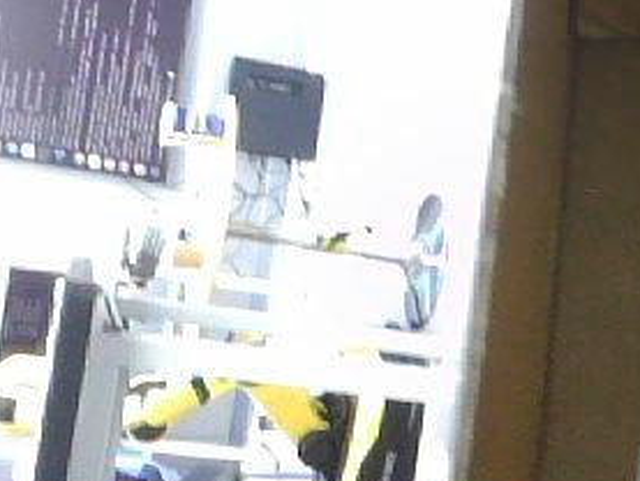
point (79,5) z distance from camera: 494.3 cm
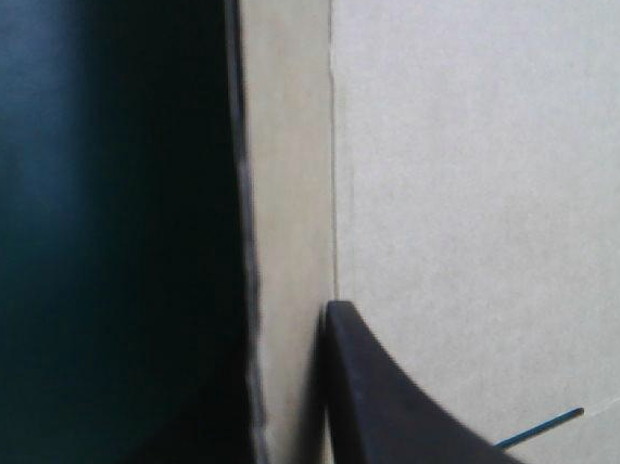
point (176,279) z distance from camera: 13.8 cm
